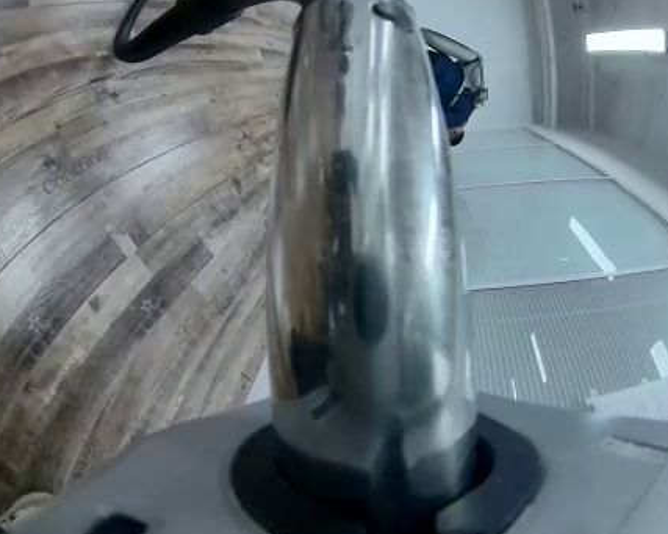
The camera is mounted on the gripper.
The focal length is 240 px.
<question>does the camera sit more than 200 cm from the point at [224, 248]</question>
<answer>No</answer>
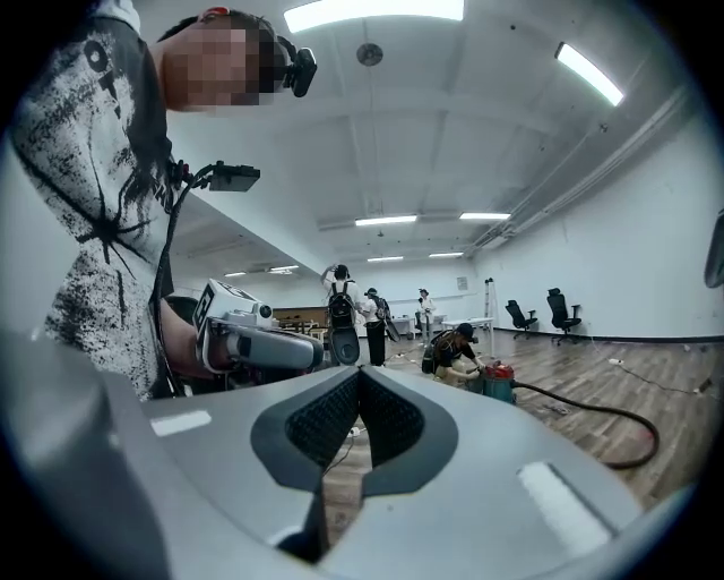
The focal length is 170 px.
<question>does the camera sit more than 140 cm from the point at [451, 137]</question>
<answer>Yes</answer>
